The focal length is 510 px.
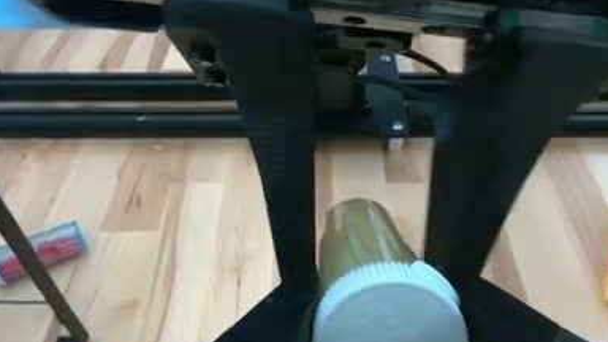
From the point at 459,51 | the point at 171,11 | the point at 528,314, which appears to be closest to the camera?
the point at 528,314

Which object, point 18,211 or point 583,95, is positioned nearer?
point 583,95

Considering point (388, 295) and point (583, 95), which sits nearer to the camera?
point (388, 295)

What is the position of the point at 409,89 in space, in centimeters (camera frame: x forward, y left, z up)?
(46.4, -9.5, 7.3)

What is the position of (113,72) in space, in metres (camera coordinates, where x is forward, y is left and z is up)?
(0.516, 0.186, 0.096)

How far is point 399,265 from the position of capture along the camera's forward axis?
84 mm

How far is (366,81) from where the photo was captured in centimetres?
45.9

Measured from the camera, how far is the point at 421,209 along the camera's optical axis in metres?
0.398

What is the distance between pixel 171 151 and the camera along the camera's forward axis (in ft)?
1.486

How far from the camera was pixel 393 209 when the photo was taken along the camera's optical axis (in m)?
0.398

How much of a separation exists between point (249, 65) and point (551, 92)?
6.3 centimetres

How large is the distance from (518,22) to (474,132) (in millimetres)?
26

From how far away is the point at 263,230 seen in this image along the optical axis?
1.267 feet

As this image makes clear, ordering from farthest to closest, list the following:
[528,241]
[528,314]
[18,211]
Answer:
1. [18,211]
2. [528,241]
3. [528,314]

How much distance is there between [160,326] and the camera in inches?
12.97

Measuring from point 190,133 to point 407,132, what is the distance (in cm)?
19.1

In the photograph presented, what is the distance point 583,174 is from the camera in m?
0.421

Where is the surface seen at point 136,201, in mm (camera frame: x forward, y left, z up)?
(409, 131, -25)

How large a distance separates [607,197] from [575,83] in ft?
1.167

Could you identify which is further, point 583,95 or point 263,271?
point 263,271

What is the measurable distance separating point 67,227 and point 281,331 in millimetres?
342

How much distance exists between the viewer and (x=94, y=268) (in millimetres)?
364

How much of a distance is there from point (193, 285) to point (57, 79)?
27.9 cm
